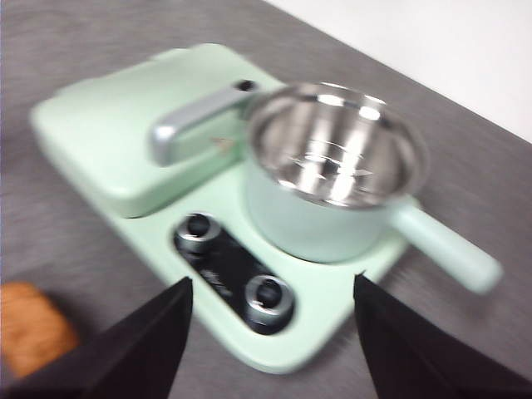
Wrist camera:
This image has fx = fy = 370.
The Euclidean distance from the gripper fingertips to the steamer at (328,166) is 279 millimeters.
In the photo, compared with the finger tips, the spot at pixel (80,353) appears lower.
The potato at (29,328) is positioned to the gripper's left.
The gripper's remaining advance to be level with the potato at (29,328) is 129 millimeters.
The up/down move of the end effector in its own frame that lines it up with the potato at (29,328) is 126 millimeters down.
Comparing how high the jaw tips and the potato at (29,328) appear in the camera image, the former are higher.
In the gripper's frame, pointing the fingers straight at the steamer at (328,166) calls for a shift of 58 millimeters right and 38 millimeters down.
